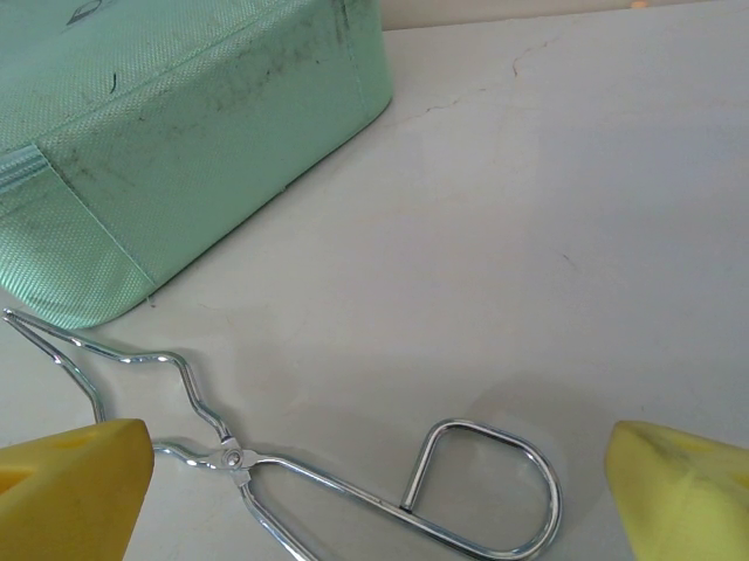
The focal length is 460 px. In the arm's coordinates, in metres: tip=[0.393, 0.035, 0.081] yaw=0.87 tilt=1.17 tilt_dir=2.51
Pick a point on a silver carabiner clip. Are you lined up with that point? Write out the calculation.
Silver carabiner clip: pixel (240, 458)
Spot straight below the gripper: (410, 519)
Error right in the image: about -0.060 m
Error up in the image: about 0.021 m
Image right, in the arm's axes = (cos(yaw), sin(yaw)) = (cos(0.87), sin(0.87)) = (0.645, 0.764)
Image up, in the arm's axes = (-sin(yaw), cos(yaw)) = (-0.764, 0.645)
Move = error right * image right + error up * image up = -0.060 * (0.645, 0.764) + 0.021 * (-0.764, 0.645) = (-0.055, -0.032) m
Goal = tip + move = (0.393, 0.035) + (-0.055, -0.032) = (0.338, 0.003) m
Distance to move = sqrt((-0.055)^2 + (-0.032)^2) = 0.064 m
Lined up (within 0.02 m)? 0.064 >= 0.02, so no
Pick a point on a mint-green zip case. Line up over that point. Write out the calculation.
Mint-green zip case: pixel (176, 129)
Spot straight below the gripper: (410, 519)
Error right in the image: about -0.088 m
Error up in the image: about 0.140 m
Image right, in the arm's axes = (cos(yaw), sin(yaw)) = (cos(0.87), sin(0.87)) = (0.645, 0.764)
Image up, in the arm's axes = (-sin(yaw), cos(yaw)) = (-0.764, 0.645)
Move = error right * image right + error up * image up = -0.088 * (0.645, 0.764) + 0.140 * (-0.764, 0.645) = (-0.164, 0.023) m
Goal = tip + move = (0.393, 0.035) + (-0.164, 0.023) = (0.229, 0.058) m
Distance to move = sqrt((-0.164)^2 + 0.023^2) = 0.166 m
Lined up before the move (within 0.02 m)? 0.166 >= 0.02, so no
